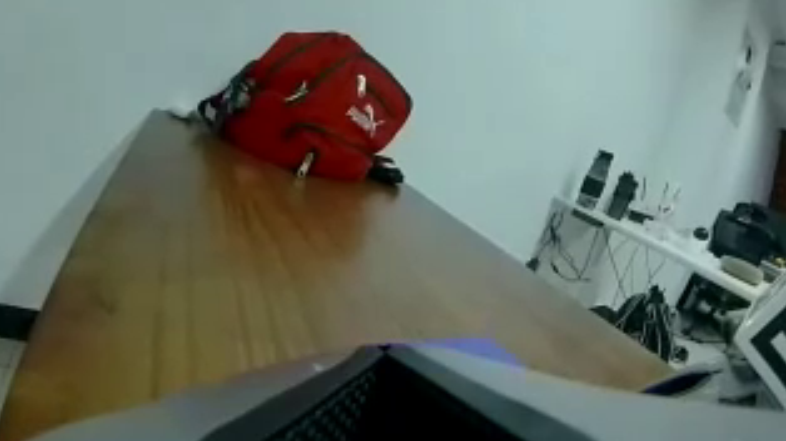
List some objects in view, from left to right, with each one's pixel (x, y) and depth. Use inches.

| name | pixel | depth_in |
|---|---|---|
| red backpack | [316, 103] | 28.1 |
| black speaker | [592, 189] | 56.1 |
| white desk | [684, 249] | 44.7 |

